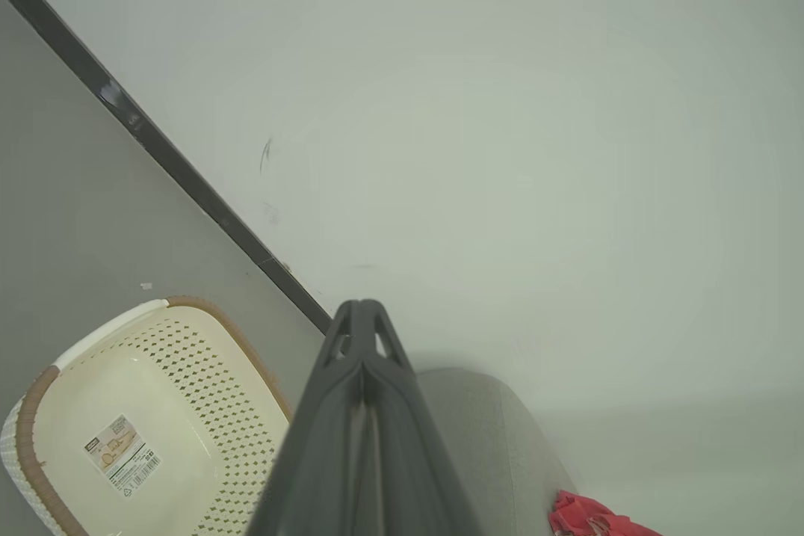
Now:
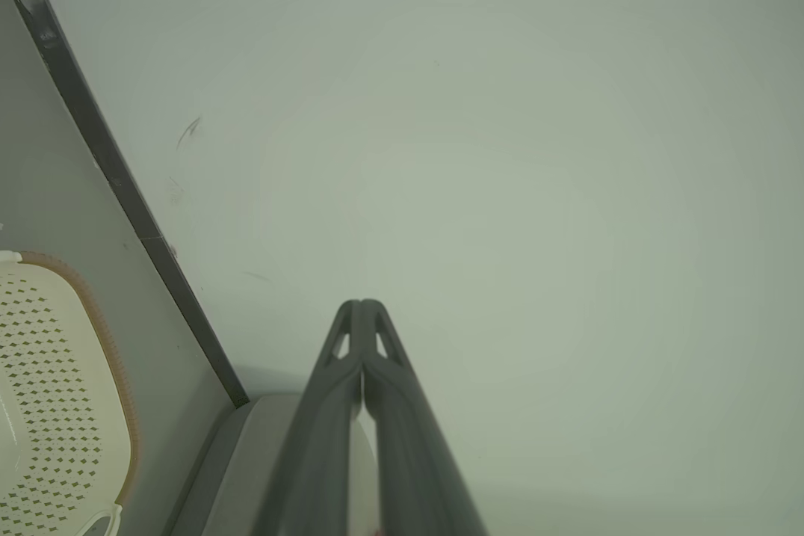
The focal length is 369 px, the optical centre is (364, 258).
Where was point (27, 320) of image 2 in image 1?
[190, 354]
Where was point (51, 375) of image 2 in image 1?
[220, 395]
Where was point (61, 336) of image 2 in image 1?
[218, 360]
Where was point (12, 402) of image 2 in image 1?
[198, 424]
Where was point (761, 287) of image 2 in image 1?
out of view
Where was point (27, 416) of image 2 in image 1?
[212, 432]
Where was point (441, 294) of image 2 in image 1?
[556, 233]
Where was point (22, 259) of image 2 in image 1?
[169, 303]
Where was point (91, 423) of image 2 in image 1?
[261, 428]
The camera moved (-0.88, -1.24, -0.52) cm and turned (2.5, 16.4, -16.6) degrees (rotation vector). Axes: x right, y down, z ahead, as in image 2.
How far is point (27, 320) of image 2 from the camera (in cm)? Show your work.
Match in image 1: (190, 354)
Lens distortion: too large to triangulate
Depth ≈ 36.1 cm
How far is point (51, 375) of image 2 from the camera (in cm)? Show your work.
Match in image 1: (220, 395)
Lens distortion: too large to triangulate
Depth ≈ 38.3 cm
